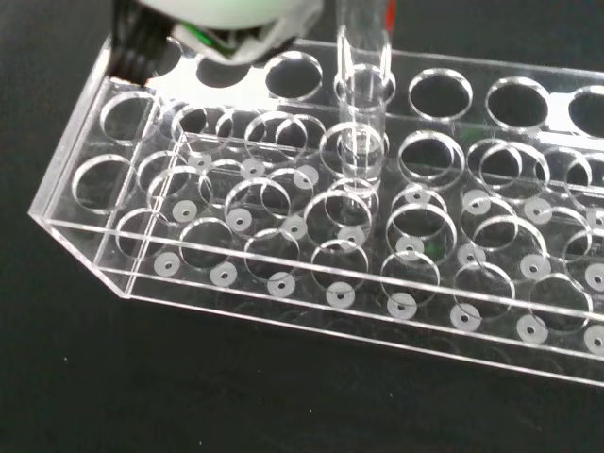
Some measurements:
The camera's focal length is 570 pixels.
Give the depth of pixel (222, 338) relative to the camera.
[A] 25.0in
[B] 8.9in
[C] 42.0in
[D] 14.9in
[B] 8.9in
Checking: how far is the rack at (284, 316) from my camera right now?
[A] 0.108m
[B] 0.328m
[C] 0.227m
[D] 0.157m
[C] 0.227m
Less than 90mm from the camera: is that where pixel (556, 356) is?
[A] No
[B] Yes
[A] No
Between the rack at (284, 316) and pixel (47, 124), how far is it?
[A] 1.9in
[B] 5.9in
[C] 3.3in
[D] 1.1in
[B] 5.9in
